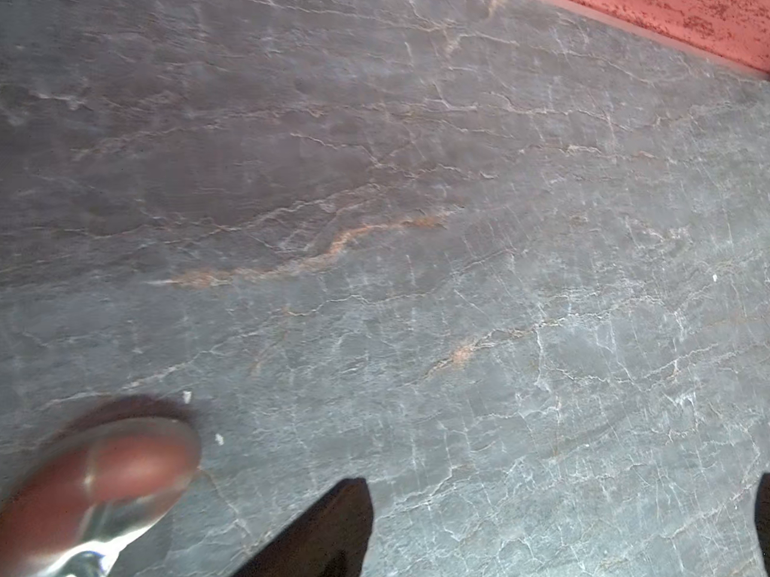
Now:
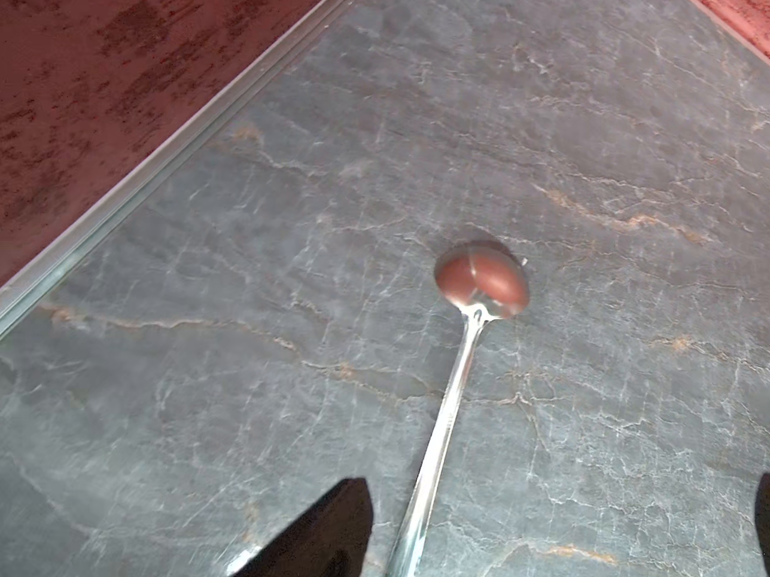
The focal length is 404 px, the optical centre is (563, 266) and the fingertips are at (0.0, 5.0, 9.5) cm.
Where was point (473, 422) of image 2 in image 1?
out of view
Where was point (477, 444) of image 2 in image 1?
out of view
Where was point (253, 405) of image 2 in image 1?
out of view
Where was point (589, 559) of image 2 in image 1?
out of view
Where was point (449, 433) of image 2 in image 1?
out of view
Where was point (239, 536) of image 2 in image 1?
out of view
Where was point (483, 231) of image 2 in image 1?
[86, 398]
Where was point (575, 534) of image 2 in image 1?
out of view
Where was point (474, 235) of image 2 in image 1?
[71, 414]
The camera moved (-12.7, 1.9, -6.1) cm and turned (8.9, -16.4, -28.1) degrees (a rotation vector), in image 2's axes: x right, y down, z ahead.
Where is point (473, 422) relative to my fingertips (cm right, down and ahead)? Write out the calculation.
Match in image 1: out of view, so can't triangulate
Depth ~ 29.7 cm
Right of the camera ~ -6.6 cm
Down from the camera ~ 10.8 cm
Offset = (right, down, depth) - fingertips = (-6.6, 10.8, 29.7) - (0.0, 5.0, 9.5) = (-6.6, 5.8, 20.2) cm
Between the fingers? no
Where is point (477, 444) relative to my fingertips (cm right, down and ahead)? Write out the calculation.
Match in image 1: out of view, so can't triangulate
Depth ~ 29.4 cm
Right of the camera ~ -6.2 cm
Down from the camera ~ 12.2 cm
Offset = (right, down, depth) - fingertips = (-6.2, 12.2, 29.4) - (0.0, 5.0, 9.5) = (-6.2, 7.2, 19.9) cm
Between the fingers? no
